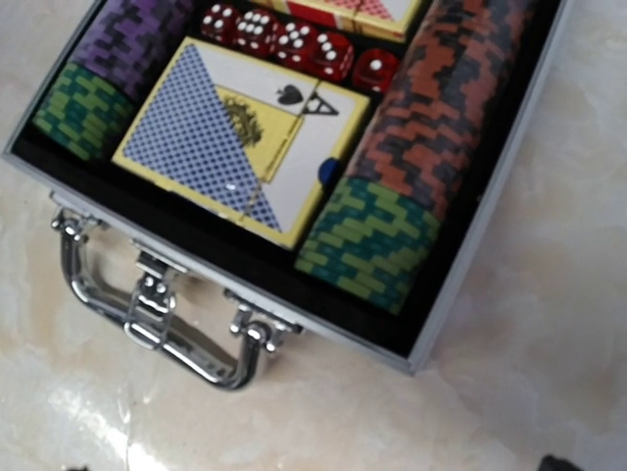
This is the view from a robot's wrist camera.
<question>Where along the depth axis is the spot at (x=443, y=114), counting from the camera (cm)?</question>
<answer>15.8 centimeters</answer>
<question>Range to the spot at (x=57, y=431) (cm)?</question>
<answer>20.7 centimeters</answer>
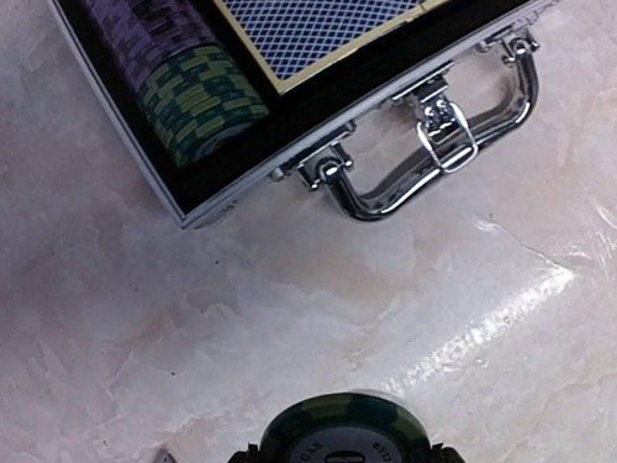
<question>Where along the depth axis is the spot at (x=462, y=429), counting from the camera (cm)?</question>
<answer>18.6 centimeters</answer>
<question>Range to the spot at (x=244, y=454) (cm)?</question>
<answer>8.6 centimeters</answer>
